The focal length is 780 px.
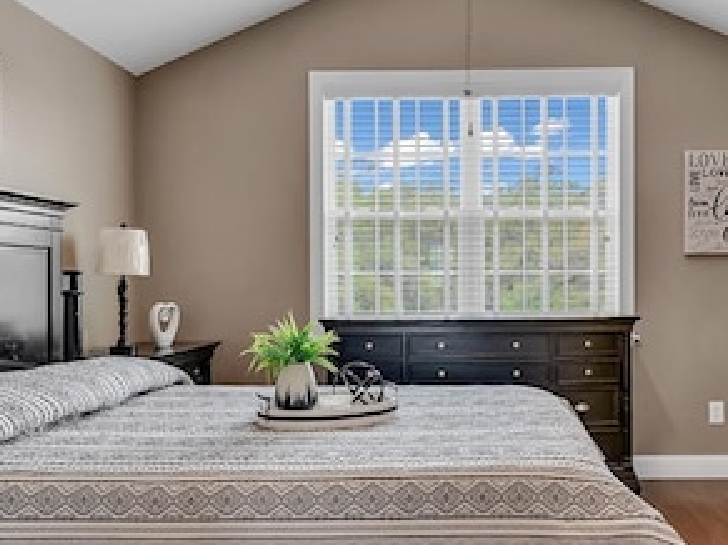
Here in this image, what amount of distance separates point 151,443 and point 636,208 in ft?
10.7

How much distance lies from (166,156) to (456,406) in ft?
9.32

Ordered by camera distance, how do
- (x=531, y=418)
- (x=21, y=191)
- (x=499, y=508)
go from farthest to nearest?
(x=21, y=191), (x=531, y=418), (x=499, y=508)

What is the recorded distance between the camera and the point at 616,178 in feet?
14.8

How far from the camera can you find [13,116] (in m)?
3.62

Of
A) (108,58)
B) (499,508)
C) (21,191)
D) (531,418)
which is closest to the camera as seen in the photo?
(499,508)

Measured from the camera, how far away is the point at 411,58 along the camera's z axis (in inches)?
183

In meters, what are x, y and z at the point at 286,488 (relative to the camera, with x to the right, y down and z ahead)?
(-0.17, 0.50, 1.82)

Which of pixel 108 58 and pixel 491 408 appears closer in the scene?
pixel 491 408

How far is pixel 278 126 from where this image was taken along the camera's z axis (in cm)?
474

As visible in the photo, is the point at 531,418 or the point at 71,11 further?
the point at 71,11

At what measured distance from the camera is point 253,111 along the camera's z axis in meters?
4.76

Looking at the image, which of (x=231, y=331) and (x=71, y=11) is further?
(x=231, y=331)

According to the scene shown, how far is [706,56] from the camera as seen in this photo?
4.41 m

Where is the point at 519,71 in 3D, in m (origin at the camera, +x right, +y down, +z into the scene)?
(0.93, -1.19, 4.55)

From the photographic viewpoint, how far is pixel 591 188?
15.0ft

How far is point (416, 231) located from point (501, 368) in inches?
42.6

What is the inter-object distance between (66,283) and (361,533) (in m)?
2.40

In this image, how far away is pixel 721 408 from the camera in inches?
172

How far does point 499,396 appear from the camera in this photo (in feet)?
9.42

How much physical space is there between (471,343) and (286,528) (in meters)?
2.40

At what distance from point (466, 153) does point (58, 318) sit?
240cm

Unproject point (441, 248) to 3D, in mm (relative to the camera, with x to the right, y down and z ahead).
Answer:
(482, -141, 4675)
